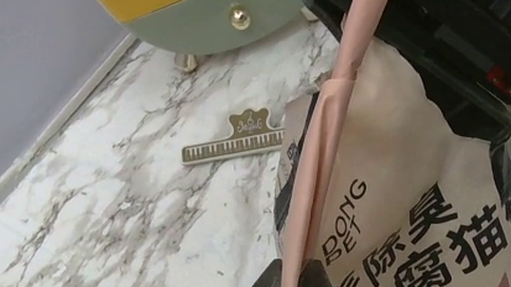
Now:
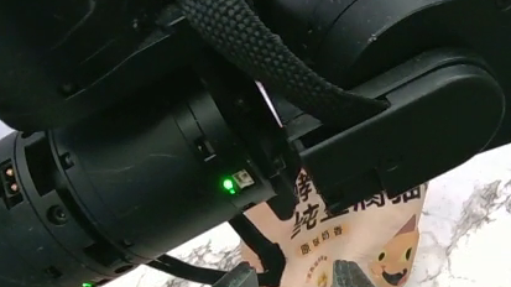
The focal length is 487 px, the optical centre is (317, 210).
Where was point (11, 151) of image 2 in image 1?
moved
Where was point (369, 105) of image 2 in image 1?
moved
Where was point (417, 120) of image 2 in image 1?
moved
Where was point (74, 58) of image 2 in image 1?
moved
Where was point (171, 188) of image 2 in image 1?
moved
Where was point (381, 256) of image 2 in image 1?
out of view
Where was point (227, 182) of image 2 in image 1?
moved
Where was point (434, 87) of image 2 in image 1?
out of view
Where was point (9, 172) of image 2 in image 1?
moved
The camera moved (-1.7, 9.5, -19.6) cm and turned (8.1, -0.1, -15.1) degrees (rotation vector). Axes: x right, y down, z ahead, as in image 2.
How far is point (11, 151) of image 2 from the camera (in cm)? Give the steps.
In image 1: it moved, so can't triangulate
Depth by eye ≈ 13.7 cm
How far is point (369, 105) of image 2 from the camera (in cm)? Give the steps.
In image 1: it moved, so can't triangulate
Depth by eye ≈ 11.3 cm
